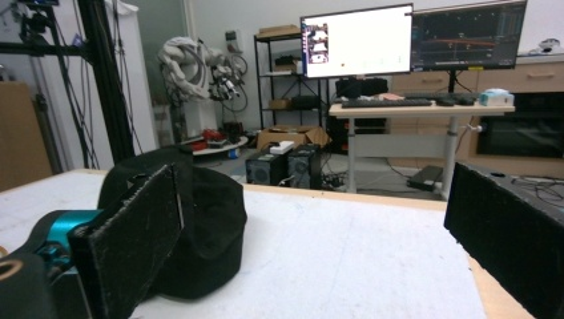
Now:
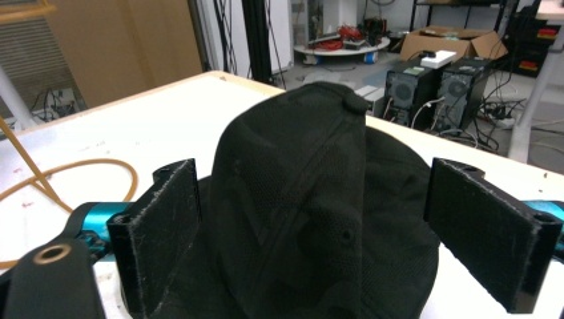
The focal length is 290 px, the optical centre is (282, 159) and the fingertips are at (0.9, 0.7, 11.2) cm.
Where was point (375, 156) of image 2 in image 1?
[206, 179]
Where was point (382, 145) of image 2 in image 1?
[209, 174]
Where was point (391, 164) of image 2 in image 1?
[214, 182]
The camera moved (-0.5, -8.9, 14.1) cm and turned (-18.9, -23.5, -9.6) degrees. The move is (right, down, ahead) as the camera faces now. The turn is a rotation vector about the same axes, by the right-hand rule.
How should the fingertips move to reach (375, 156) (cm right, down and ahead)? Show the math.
In image 1: (206, 179)
Lens distortion: small
With the camera's turn undone = (206, 179) rotated by (18.9, 23.5, 9.6) degrees = (333, 78)
Shift in y = 78 - 156 = -78 px
Pixels from centre = 78 - 159 = -81 px
Depth = (focal length × move down - pixels from centre × move ahead) / shift = (290 × (-8.9) - (-81) × 14.1) / (-78) = (-2581 - (-1142.1)) / (-78) = -1438.9 / (-78) = 18.4 cm
Right of the camera = (x - centre x) × depth / focal length = (375 - 282) × 18.4 / 290 = 5.9 cm
Down from the camera = (y - centre y) × depth / focal length = (156 - 159) × 18.4 / 290 = -0.2 cm
From the fingertips = (right, down, depth) - fingertips = (5.9, -0.2, 18.4) - (0.9, 0.7, 11.2) = (5.0, -0.9, 7.2) cm
If I closed now, would that point be between the fingertips? no
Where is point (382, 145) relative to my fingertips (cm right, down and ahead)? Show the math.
In image 1: (209, 174)
Lens distortion: small
With the camera's turn undone = (209, 174) rotated by (18.9, 23.5, 9.6) degrees = (337, 73)
Shift in y = 73 - 145 = -72 px
Pixels from centre = 73 - 159 = -86 px
Depth = (focal length × move down - pixels from centre × move ahead) / shift = (290 × (-8.9) - (-86) × 14.1) / (-72) = (-2581 - (-1212.6)) / (-72) = -1368.4 / (-72) = 19.0 cm
Right of the camera = (x - centre x) × depth / focal length = (382 - 282) × 19.0 / 290 = 6.6 cm
Down from the camera = (y - centre y) × depth / focal length = (145 - 159) × 19.0 / 290 = -0.9 cm
From the fingertips = (right, down, depth) - fingertips = (6.6, -0.9, 19.0) - (0.9, 0.7, 11.2) = (5.7, -1.6, 7.8) cm
If I closed now, would that point be between the fingertips? no
